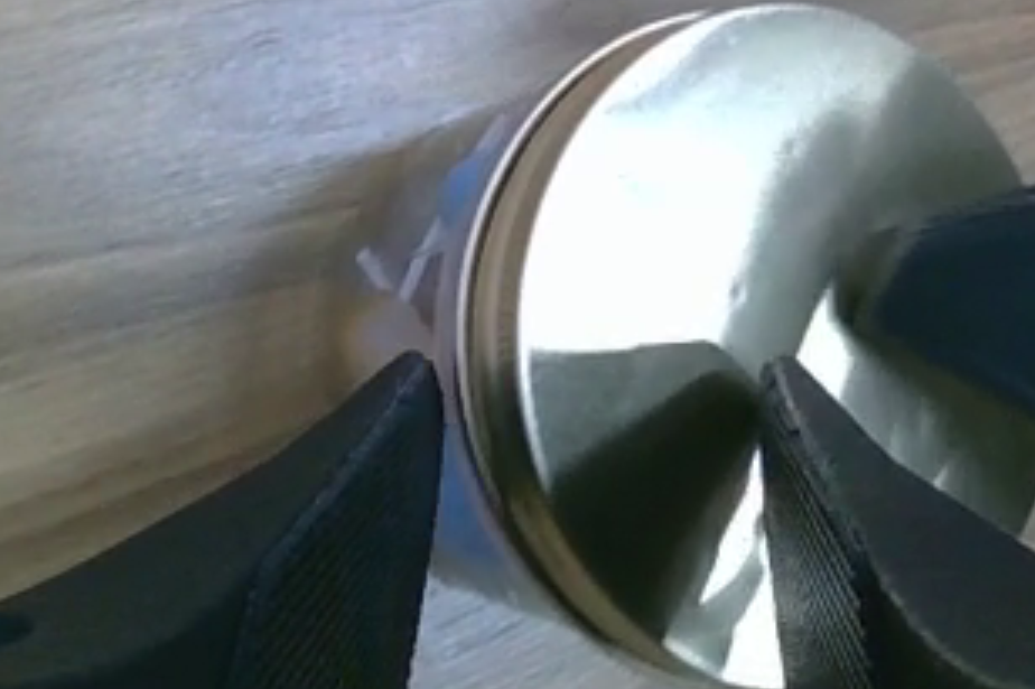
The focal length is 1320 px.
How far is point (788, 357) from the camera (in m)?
0.146
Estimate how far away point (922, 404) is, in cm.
16.4
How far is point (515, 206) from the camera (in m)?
0.146
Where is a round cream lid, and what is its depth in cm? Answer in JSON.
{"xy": [720, 307], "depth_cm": 15.1}
